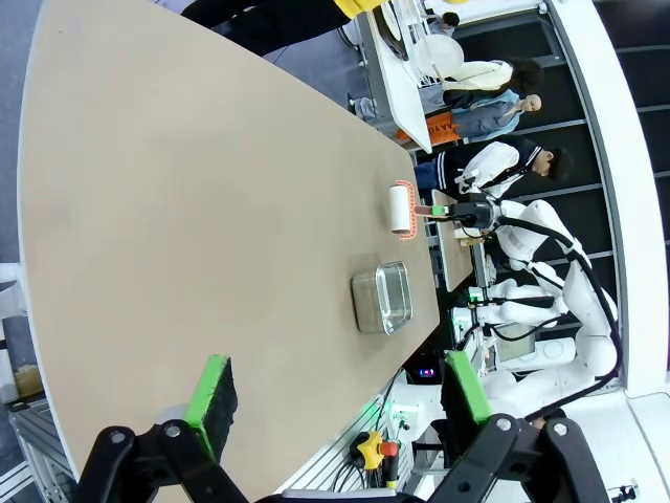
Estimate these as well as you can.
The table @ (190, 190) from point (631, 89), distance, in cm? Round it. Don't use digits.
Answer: Five hundred forty-four centimetres.
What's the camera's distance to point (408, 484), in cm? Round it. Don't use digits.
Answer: One hundred eighteen centimetres.
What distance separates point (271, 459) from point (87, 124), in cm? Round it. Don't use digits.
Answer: Forty-one centimetres.
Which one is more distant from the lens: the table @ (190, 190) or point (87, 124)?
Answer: The table @ (190, 190).
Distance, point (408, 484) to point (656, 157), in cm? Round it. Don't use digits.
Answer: Four hundred eighty-three centimetres.
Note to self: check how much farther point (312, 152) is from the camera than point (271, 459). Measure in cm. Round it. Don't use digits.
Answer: Twenty-two centimetres.
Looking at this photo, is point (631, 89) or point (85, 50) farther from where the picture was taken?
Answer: Point (631, 89).
